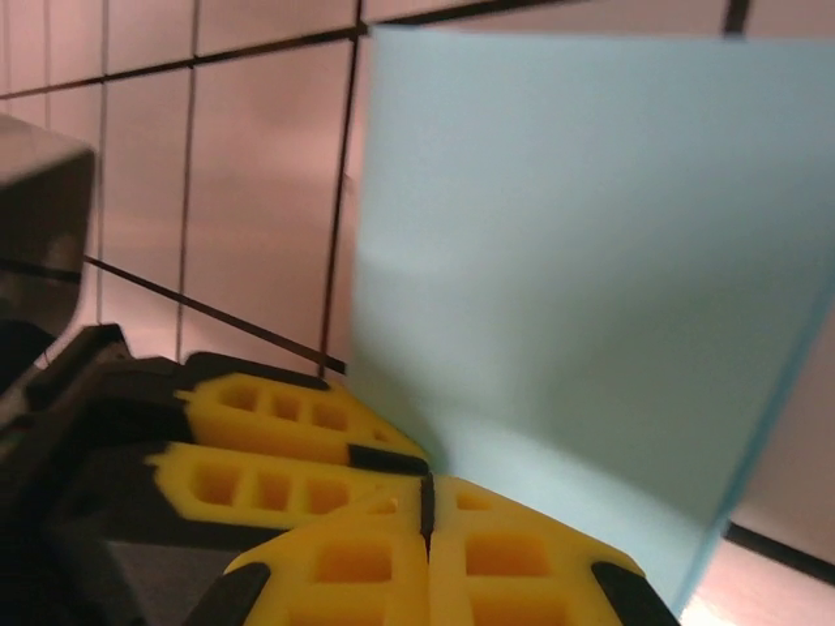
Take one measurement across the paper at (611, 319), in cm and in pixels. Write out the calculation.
True size ~ 11.1 cm
Edge pixels: (354, 307), (815, 330)
Apparent size = sqrt((815 - 354)**2 + (330 - 307)**2) = 462 px
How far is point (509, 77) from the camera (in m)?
0.119
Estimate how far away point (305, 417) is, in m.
0.132
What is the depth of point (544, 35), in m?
0.113
